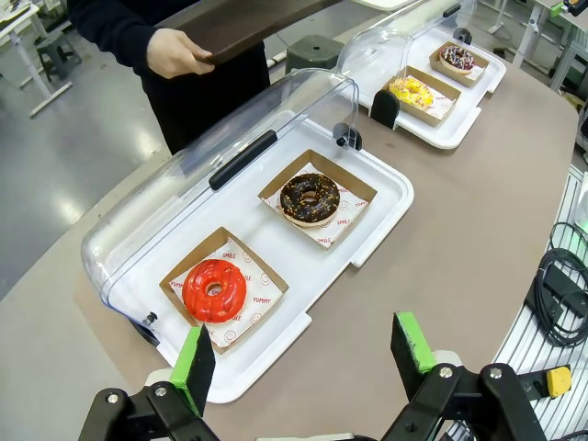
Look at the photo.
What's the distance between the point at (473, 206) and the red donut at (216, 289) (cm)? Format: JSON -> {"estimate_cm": 45.0}
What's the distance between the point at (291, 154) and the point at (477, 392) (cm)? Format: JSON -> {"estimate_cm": 52.6}
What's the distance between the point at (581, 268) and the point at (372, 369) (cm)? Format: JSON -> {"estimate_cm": 63.5}
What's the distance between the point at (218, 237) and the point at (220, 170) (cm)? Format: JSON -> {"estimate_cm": 17.8}
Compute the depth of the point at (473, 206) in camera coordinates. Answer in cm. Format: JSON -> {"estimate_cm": 53.0}
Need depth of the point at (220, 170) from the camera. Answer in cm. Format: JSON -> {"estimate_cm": 33.0}
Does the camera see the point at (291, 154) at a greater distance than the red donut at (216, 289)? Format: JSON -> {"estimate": true}
